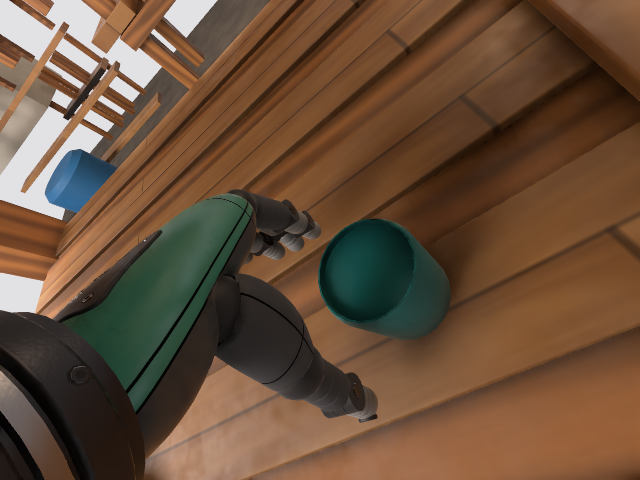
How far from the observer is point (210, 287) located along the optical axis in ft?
0.30

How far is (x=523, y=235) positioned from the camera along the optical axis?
0.17 metres

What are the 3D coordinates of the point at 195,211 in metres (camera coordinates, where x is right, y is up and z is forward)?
(-0.047, 0.011, 0.114)

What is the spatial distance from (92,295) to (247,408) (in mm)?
200

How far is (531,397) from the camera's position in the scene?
152 millimetres

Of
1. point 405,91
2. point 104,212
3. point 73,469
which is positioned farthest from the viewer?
point 104,212

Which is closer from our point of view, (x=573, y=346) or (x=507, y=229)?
(x=573, y=346)

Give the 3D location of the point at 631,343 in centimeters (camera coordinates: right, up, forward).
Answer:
(14.4, -4.8, 13.9)

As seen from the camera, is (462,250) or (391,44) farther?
(391,44)

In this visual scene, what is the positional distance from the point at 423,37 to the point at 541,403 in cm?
30.1

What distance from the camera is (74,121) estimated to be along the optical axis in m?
2.16

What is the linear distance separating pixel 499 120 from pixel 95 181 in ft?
8.47

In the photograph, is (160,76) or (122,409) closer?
(122,409)

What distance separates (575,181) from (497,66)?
11.0 cm

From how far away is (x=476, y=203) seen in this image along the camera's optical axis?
20.2 centimetres

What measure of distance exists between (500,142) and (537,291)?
4.19 inches

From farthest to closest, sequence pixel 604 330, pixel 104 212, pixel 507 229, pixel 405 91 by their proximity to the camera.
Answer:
pixel 104 212 → pixel 405 91 → pixel 507 229 → pixel 604 330

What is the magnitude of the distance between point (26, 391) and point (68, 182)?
2.58 meters

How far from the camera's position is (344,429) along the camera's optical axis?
191 millimetres

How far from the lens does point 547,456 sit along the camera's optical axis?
0.464 feet

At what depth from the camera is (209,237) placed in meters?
0.10

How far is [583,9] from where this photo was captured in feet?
0.61

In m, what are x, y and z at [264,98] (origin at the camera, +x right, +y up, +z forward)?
(-0.077, 0.197, 0.420)
